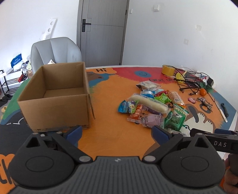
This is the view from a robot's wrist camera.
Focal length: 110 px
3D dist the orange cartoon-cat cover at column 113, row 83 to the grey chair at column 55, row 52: 69 centimeters.
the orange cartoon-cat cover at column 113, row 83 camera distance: 44 centimeters.
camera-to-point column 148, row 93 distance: 36 centimeters.
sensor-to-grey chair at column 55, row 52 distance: 77 centimeters.
